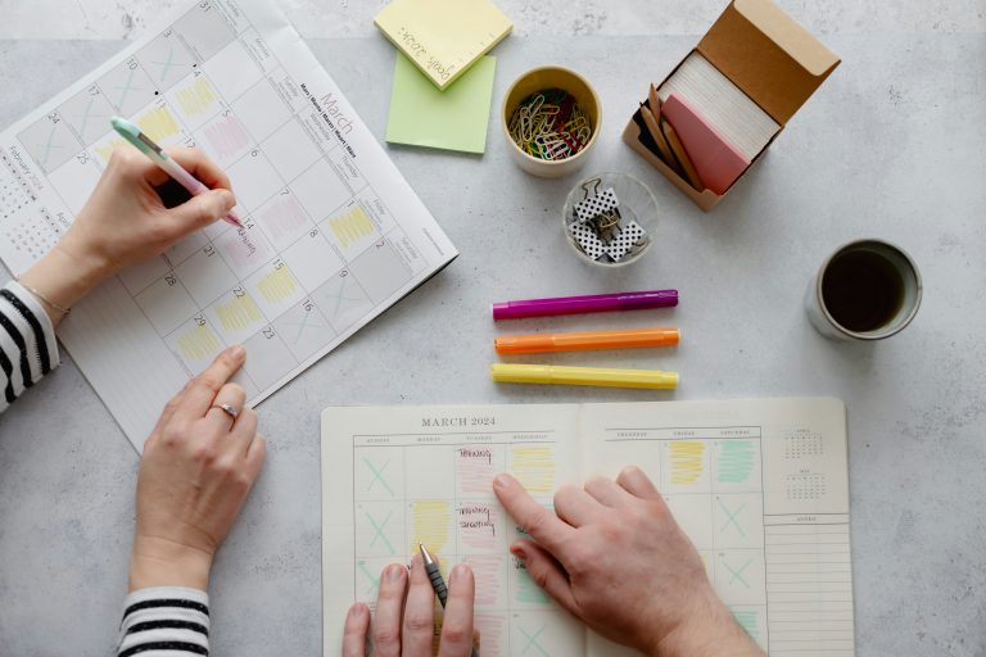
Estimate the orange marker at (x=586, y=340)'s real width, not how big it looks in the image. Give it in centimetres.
The orange marker at (x=586, y=340) is approximately 1.3 centimeters in width.
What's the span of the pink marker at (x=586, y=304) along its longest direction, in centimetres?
The maximum extent of the pink marker at (x=586, y=304) is roughly 13.7 centimeters.
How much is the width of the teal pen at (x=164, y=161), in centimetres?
Side to side, the width of the teal pen at (x=164, y=161) is about 1.0 centimeters.
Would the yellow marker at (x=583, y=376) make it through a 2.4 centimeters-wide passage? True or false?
True
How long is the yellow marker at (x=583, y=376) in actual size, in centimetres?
At full length, the yellow marker at (x=583, y=376) measures close to 13.9 centimeters.
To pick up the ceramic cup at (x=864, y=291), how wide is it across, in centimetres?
The true width of the ceramic cup at (x=864, y=291) is 7.2 centimeters.
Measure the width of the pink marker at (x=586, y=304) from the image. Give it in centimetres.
Measured across, the pink marker at (x=586, y=304) comes to 1.2 centimeters.
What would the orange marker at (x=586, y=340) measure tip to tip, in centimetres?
Tip to tip, the orange marker at (x=586, y=340) measures about 13.9 centimeters.
